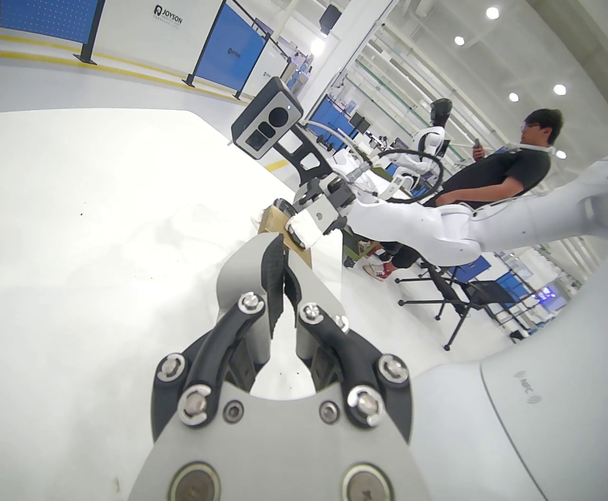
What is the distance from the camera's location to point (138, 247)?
268mm

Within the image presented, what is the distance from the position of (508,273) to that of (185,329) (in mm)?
5387

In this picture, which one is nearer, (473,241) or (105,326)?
(105,326)

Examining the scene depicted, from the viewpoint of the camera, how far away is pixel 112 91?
161.8 centimetres

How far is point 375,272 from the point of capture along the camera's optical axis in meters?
2.39

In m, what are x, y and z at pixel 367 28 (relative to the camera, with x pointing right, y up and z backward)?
(1.273, 3.571, -3.355)

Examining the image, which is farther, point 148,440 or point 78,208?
point 78,208

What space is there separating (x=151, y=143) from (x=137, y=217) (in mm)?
214

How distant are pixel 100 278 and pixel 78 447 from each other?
14.3 centimetres

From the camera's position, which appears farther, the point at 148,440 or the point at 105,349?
the point at 105,349

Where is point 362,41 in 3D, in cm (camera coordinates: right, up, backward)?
(121.3, 344.7, -348.3)

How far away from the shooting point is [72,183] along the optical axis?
26.4cm

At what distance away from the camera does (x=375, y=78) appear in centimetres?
443.9

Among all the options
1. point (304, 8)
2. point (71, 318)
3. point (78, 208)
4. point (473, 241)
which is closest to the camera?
point (71, 318)

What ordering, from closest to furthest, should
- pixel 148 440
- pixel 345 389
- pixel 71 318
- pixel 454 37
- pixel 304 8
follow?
pixel 345 389
pixel 148 440
pixel 71 318
pixel 454 37
pixel 304 8

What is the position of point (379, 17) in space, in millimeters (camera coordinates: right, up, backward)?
(1434, 3668, -3249)

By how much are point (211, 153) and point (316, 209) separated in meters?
0.48

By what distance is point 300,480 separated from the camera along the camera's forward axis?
47 millimetres

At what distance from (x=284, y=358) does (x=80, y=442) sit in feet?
0.67

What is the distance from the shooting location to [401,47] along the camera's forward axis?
401.3 centimetres

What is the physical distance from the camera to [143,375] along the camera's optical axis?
0.19 metres

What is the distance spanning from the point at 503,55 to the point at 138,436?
5339mm

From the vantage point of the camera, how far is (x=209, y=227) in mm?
371
